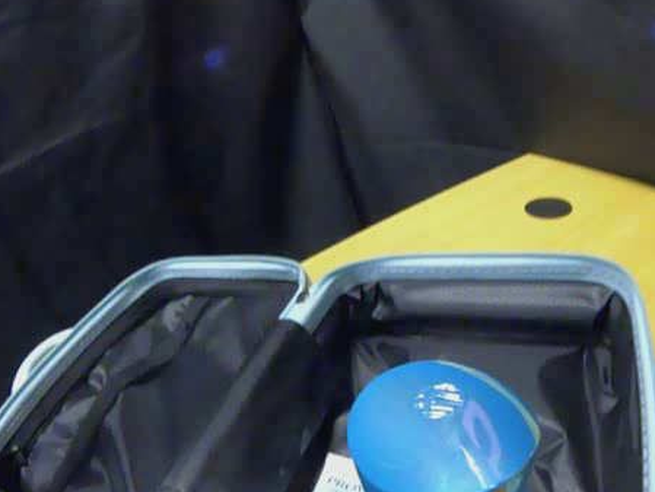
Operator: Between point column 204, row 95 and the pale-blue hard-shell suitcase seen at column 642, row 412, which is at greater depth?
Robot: Point column 204, row 95.
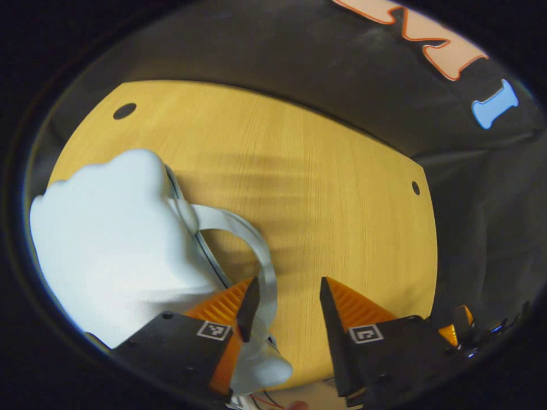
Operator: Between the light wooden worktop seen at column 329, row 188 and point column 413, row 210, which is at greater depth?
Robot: Point column 413, row 210.
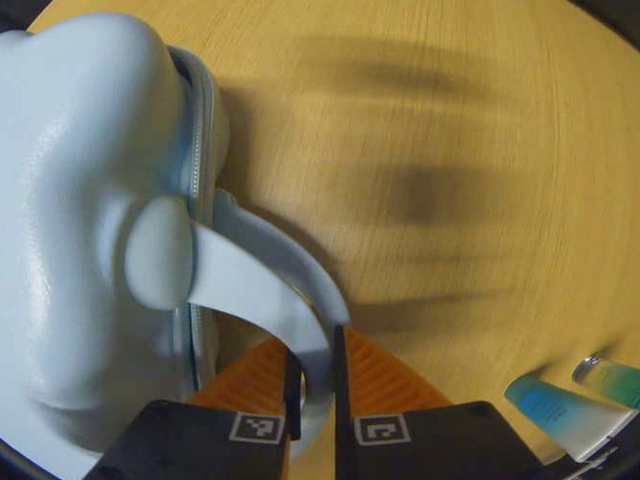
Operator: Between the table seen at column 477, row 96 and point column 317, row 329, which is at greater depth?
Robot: The table seen at column 477, row 96.
